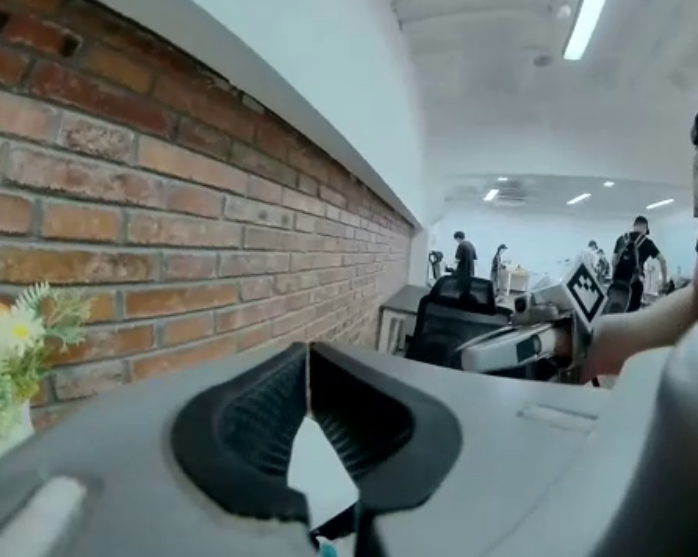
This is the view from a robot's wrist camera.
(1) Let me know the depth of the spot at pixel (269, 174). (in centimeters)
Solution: approximately 50.0 centimeters
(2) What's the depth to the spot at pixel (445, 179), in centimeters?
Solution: approximately 265.4 centimeters
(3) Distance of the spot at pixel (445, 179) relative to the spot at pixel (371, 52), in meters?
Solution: approximately 2.272 meters
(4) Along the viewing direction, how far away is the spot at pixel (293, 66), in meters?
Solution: approximately 0.310 meters
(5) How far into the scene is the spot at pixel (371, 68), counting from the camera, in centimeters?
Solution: approximately 67.9 centimeters
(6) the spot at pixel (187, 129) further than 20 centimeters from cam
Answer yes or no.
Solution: yes
